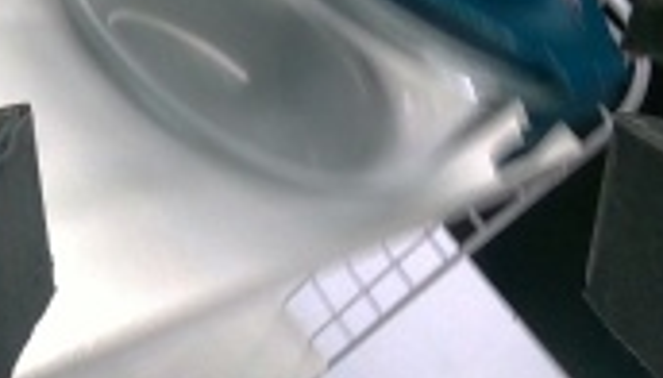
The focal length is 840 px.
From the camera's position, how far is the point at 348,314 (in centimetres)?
52.6

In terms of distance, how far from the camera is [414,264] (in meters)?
0.611

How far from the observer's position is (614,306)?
108 mm

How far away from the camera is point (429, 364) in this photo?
1.788ft

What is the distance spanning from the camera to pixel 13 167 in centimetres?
9.3

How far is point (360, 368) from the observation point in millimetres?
499

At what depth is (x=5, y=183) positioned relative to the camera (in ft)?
0.302

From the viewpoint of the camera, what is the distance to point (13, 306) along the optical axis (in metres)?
0.095
